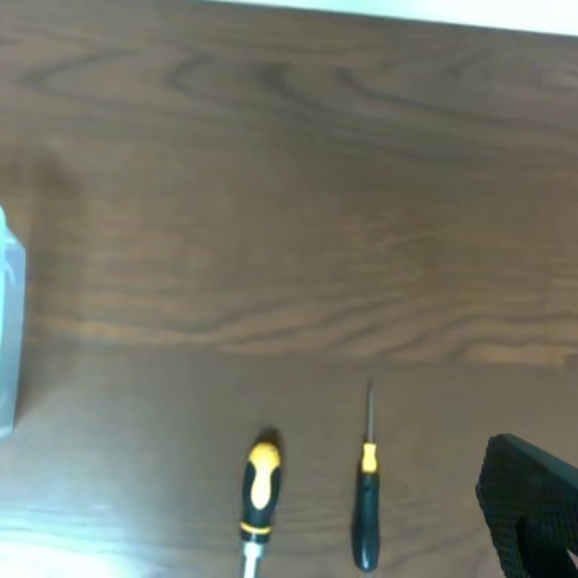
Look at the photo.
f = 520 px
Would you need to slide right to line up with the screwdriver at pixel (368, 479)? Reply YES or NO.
YES
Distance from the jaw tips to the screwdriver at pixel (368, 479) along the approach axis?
258 millimetres
